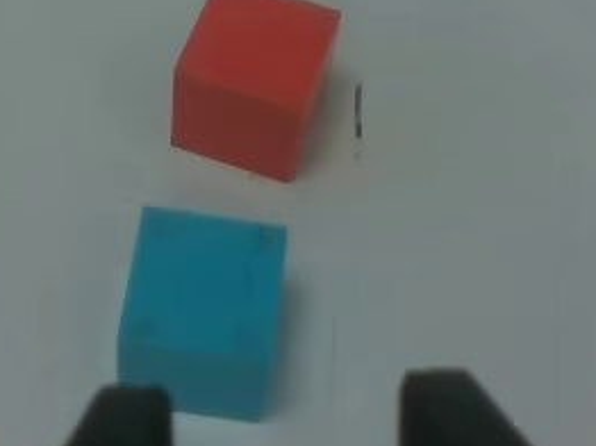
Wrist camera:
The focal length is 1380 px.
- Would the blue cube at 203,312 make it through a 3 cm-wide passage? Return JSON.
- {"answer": false}
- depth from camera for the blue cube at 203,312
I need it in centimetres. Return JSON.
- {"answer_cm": 35.8}
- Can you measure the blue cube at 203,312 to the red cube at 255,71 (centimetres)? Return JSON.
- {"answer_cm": 7.8}
